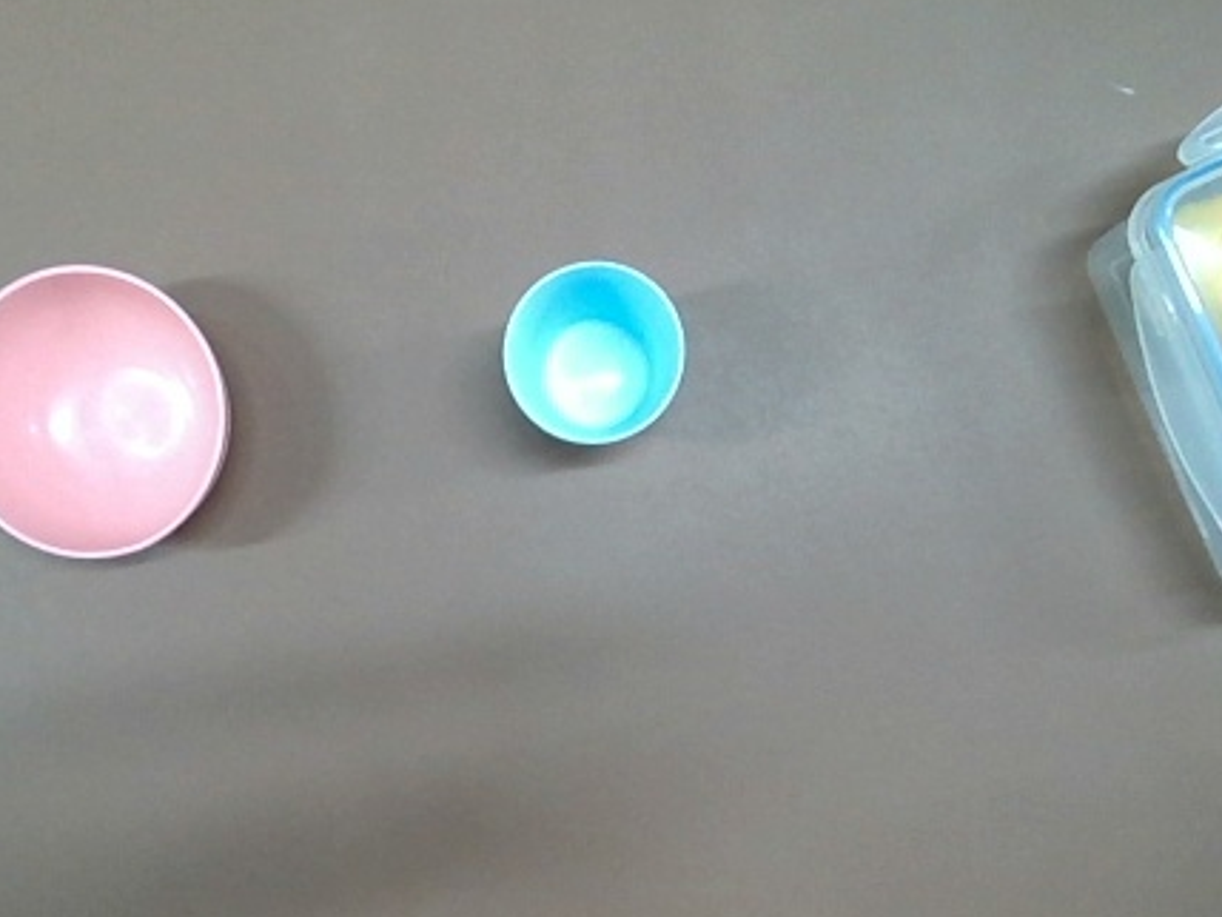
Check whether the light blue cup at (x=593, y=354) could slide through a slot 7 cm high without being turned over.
yes
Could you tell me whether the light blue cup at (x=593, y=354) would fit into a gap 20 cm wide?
yes
